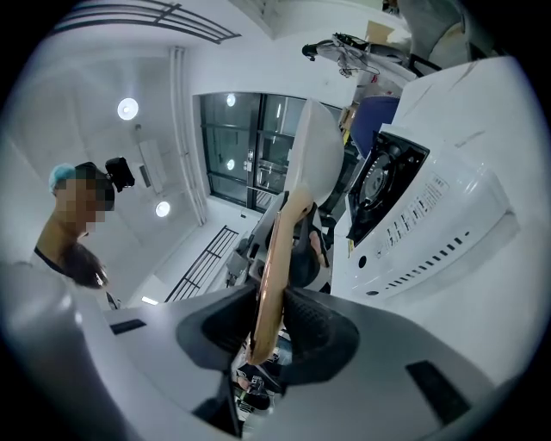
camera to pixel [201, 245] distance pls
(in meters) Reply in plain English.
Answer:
Pixel [201, 245] sits about 4.63 m away.
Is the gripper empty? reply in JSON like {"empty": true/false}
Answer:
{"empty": false}
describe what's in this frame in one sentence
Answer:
A fisheye view of a gripper holding a tan handle with a white piece at its far end, next to a white stove-like appliance, with a person at the left and a bright room with dark-framed windows behind.
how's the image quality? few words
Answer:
Bright but a bit soft, dark corners
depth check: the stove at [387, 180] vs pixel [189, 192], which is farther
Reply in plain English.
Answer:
Looks like pixel [189, 192].
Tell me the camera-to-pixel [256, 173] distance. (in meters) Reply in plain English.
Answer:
About 3.64 m from the camera.
